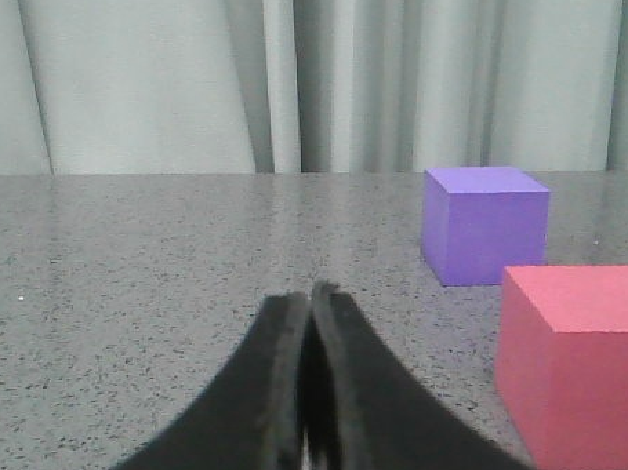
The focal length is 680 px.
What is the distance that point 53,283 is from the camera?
417 millimetres

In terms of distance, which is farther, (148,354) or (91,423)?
(148,354)

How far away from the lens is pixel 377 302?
0.393 meters

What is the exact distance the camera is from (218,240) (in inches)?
19.20

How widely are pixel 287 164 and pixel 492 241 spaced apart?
296 mm

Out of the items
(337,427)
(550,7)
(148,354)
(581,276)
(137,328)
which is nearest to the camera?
(337,427)

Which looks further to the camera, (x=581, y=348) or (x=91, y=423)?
(x=91, y=423)

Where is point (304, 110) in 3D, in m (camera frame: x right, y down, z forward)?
(-0.009, -0.122, 0.658)

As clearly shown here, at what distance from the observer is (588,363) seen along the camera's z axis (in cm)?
24.5

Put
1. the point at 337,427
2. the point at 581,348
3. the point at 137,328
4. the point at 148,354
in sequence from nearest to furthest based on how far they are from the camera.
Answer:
the point at 337,427
the point at 581,348
the point at 148,354
the point at 137,328

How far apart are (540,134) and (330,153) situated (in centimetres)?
21.0

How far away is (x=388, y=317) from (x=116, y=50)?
15.43 inches

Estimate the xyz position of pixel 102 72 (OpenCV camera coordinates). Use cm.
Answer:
(-19.7, -15.2, 62.2)

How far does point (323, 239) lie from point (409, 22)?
26.9cm

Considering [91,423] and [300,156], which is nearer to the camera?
[91,423]

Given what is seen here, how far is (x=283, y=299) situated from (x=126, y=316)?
0.930ft

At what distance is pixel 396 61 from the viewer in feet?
2.153

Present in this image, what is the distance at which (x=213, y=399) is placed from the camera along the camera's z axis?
0.080 metres

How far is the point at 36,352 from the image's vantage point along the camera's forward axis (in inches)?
13.37

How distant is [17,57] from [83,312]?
13.33 inches

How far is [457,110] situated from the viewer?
2.148ft

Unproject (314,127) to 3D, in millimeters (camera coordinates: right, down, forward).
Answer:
(0, -107, 664)

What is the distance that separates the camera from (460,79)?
64.4 centimetres
